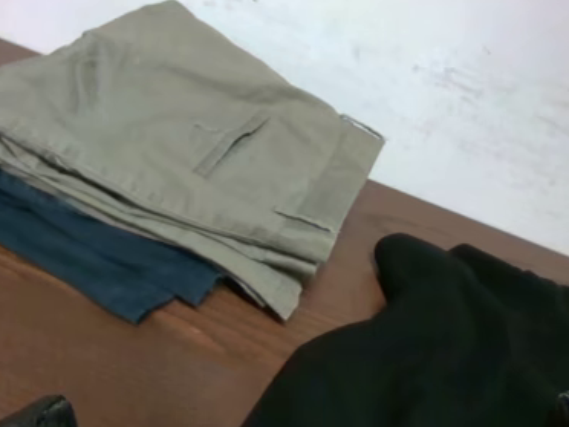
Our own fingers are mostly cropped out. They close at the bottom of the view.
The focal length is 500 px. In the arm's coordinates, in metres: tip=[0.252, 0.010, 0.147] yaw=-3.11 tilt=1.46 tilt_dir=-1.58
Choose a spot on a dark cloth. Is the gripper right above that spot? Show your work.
Dark cloth: pixel (129, 270)
Going straight down, the gripper lands: below the image
Offset right in the image ≈ -0.074 m
Offset up in the image ≈ 0.196 m
Image right, in the arm's axes = (cos(yaw), sin(yaw)) = (cos(-3.11), sin(-3.11)) = (-1.000, -0.032)
Image up, in the arm's axes = (-sin(yaw), cos(yaw)) = (0.032, -1.000)
Move = offset right · image right + offset up · image up = -0.074 · (-1.000, -0.032) + 0.196 · (0.032, -1.000) = (0.080, -0.194) m
Target = tip + move = (0.252, 0.010) + (0.080, -0.194) = (0.332, -0.184) m
Length of the move = √(0.080² + (-0.194)²) = 0.210 m
Lined up (within 0.02 m)? 0.210 ≥ 0.02, so no
